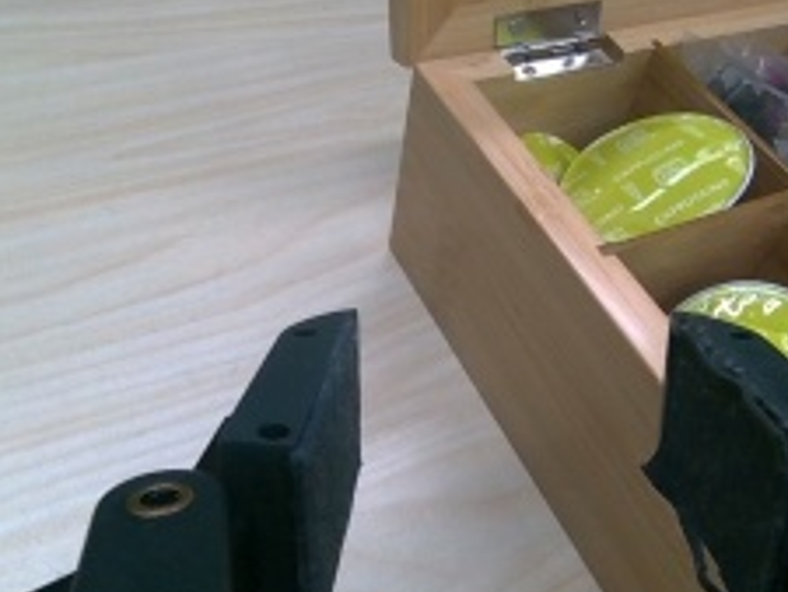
The hinge at pixel (x=555, y=43) measures 2 cm across.
The distance between the lens and the hinge at pixel (x=555, y=43) is 23 cm.
